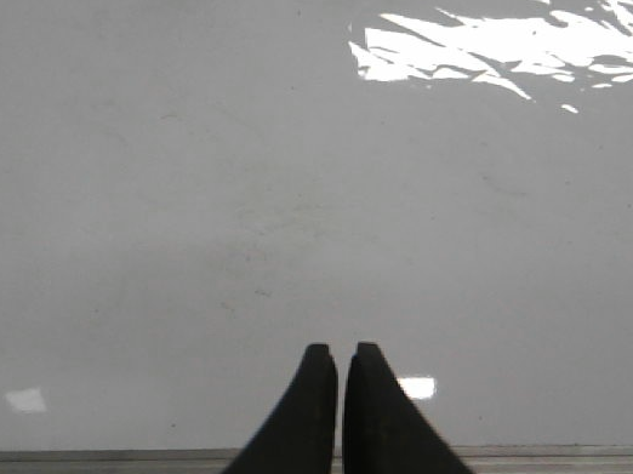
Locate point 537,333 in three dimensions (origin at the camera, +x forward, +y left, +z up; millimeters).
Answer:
(192, -71, -31)

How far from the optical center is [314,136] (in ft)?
0.668

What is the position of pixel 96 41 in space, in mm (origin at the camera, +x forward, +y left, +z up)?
(211, 76, 68)

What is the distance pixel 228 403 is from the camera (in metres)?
0.192

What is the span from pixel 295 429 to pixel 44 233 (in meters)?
0.150

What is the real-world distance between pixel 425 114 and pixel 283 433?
145 mm

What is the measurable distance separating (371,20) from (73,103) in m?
0.107

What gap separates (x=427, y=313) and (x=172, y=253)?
86 mm

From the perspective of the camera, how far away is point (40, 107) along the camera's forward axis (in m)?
0.208

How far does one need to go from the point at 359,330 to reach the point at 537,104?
0.098 m

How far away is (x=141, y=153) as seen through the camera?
20.5 cm

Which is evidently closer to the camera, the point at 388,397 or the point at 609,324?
the point at 388,397

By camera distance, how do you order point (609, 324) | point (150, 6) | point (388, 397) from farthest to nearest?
point (150, 6), point (609, 324), point (388, 397)

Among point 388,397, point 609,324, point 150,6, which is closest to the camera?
point 388,397

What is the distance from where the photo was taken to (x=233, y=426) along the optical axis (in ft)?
0.625

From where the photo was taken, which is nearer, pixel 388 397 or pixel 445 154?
pixel 388 397

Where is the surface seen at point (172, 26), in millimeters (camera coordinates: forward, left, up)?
(211, 50, 74)

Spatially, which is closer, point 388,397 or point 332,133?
point 388,397

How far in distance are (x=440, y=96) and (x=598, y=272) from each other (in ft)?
0.257

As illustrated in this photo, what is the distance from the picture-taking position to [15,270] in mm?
200

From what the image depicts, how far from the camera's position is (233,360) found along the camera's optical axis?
19.4 cm

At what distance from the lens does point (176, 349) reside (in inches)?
7.66

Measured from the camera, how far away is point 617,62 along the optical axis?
203mm
